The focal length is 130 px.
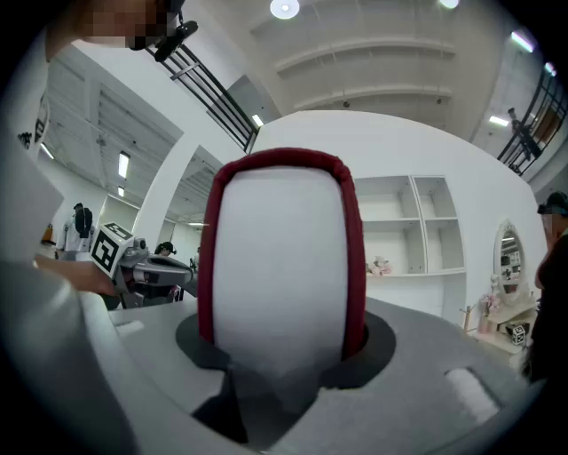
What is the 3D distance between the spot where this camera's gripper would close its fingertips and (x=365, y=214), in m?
1.098

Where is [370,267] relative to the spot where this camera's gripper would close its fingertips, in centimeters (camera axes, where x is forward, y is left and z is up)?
(53.0, -47.4, -17.9)

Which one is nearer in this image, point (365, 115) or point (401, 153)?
point (401, 153)

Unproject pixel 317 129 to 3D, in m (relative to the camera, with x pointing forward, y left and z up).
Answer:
(1.567, -0.445, 1.284)

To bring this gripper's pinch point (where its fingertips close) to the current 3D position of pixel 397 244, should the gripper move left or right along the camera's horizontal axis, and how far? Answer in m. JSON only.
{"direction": "right", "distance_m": 0.817}

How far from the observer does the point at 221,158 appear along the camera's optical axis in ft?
4.796

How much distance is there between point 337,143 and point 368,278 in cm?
140.7

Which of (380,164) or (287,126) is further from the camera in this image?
(287,126)

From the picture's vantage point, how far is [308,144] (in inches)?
60.20

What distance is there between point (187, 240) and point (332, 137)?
6.244 meters

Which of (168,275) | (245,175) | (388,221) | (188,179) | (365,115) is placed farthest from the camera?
(188,179)

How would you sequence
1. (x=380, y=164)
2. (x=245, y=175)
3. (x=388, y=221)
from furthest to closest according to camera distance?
(x=380, y=164), (x=388, y=221), (x=245, y=175)

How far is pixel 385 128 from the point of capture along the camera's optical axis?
1.121m

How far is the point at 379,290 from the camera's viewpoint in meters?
0.762

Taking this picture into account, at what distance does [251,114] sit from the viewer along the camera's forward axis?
329.9cm

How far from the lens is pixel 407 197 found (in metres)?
0.742

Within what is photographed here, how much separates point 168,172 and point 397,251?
1.974 metres

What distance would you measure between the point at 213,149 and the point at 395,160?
195.5cm

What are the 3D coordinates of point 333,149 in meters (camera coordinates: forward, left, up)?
(1.338, -0.546, 0.832)

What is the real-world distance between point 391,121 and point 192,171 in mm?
2891

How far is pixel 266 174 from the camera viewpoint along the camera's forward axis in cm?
7.1

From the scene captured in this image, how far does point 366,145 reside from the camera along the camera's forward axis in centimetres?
117.0

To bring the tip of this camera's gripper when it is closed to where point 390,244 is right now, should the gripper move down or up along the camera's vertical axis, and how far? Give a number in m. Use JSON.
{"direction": "down", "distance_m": 0.096}

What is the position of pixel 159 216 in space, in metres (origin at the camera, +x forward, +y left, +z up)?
(0.876, 1.041, 0.065)

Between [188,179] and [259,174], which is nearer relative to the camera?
[259,174]

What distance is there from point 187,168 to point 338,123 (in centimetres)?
228.4

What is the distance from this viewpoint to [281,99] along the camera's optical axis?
2860mm
